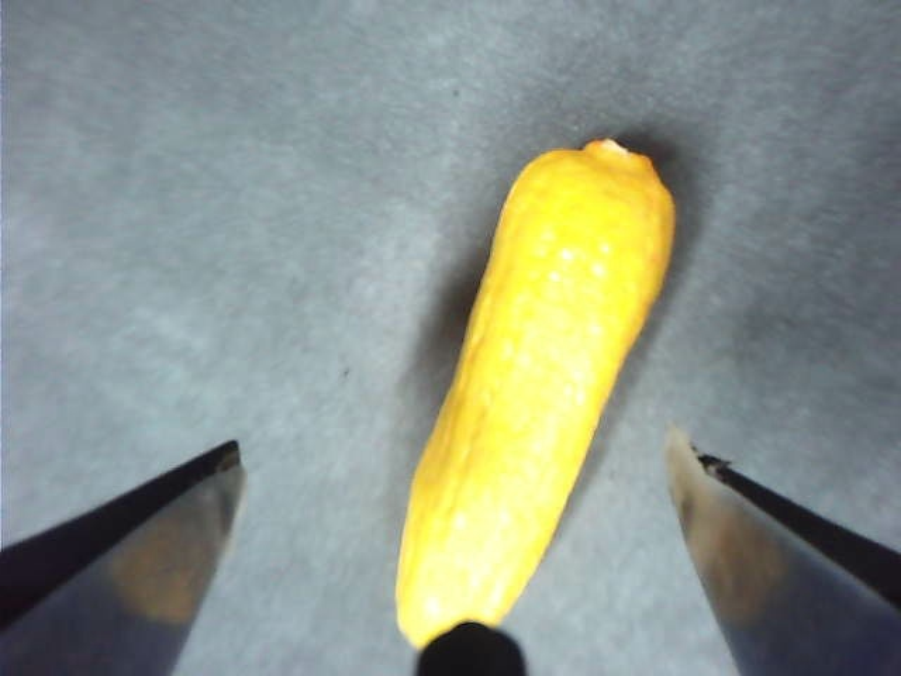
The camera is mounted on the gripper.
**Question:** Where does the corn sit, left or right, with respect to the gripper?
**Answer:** Right

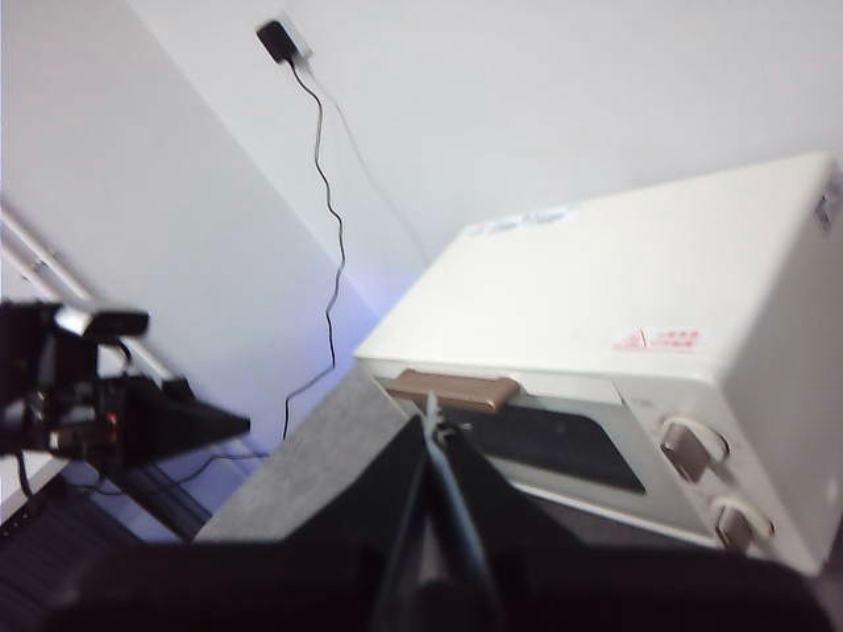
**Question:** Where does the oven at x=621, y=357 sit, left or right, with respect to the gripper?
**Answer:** Right

